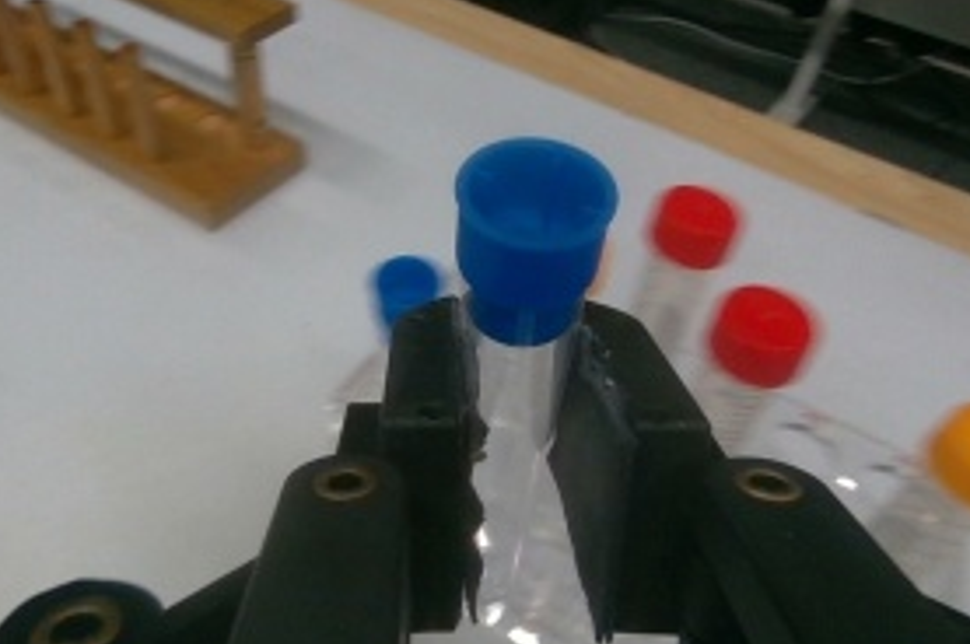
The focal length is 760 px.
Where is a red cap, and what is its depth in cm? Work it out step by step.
Location: (765, 327)
Edge pixels: (720, 316), (804, 358)
Apparent span = √((804 − 720)² + (358 − 316)²) = 94 px
True span ≈ 1.8 cm
Distance from the camera = focal length × true span ÷ apparent span = 760 × 1.8 ÷ 94 = 14.6 cm
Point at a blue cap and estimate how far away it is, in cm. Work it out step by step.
Location: (537, 194)
Edge pixels: (535, 141), (535, 344)
Apparent span = 344 − 141 = 203 px
True span ≈ 1.9 cm
Distance from the camera = focal length × true span ÷ apparent span = 760 × 1.9 ÷ 203 = 7.1 cm
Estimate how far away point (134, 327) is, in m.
0.307
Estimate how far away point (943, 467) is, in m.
0.149
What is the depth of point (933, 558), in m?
0.164
